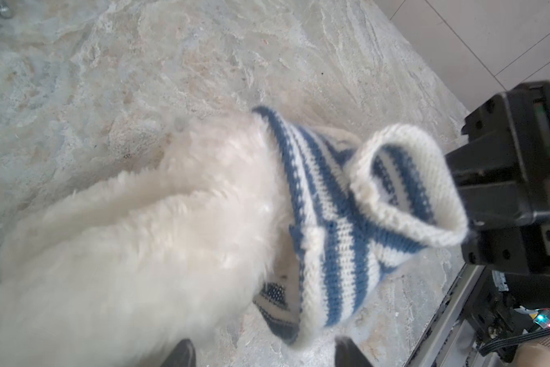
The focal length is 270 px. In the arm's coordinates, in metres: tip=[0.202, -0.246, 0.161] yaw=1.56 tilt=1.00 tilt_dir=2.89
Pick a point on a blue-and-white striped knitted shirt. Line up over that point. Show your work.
Blue-and-white striped knitted shirt: at (355, 226)
Spot straight below the gripper: (196, 354)
Offset right in the picture ≈ 0.036 m
Offset up in the picture ≈ 0.042 m
Picture right, in the arm's axes = (cos(yaw), sin(yaw)) = (cos(1.56), sin(1.56)) = (0.011, 1.000)
Picture up, in the arm's axes = (-sin(yaw), cos(yaw)) = (-1.000, 0.011)
Move = offset right · picture right + offset up · picture up = 0.036 · (0.011, 1.000) + 0.042 · (-1.000, 0.011) = (-0.042, 0.036) m
New position = tip + move = (0.202, -0.246) + (-0.042, 0.036) = (0.160, -0.210) m
Length of the move = √((-0.042)² + 0.036²) = 0.055 m
Already lined up (within 0.02 m)? 0.055 ≥ 0.02, so no
